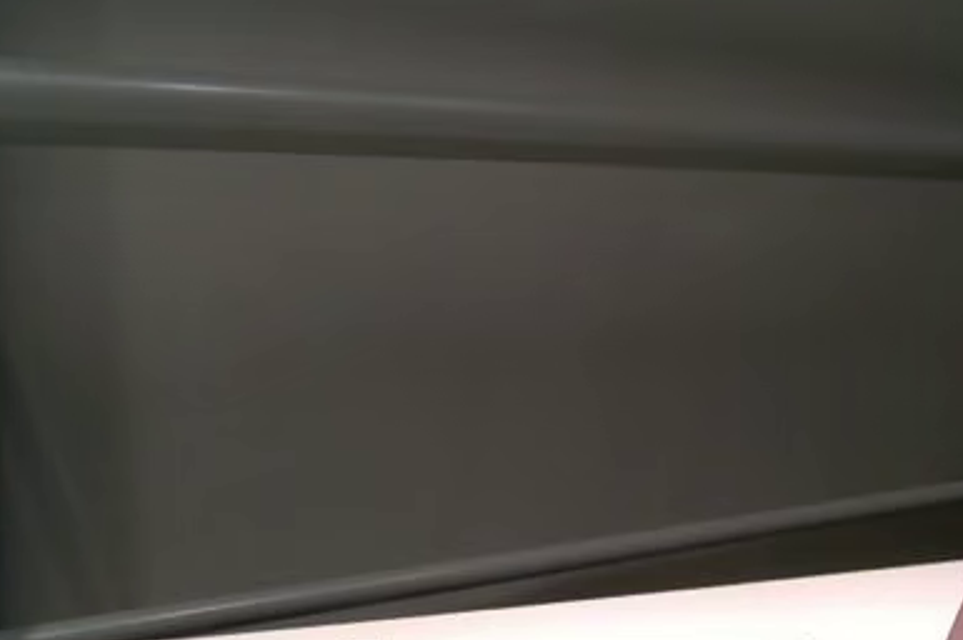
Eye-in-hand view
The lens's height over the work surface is 9.0 in.
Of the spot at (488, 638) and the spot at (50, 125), the spot at (488, 638) is lower.
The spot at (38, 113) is 8.3 in above the work surface.
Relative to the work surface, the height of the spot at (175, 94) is 8.9 in.
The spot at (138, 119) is 8.3 in above the work surface.
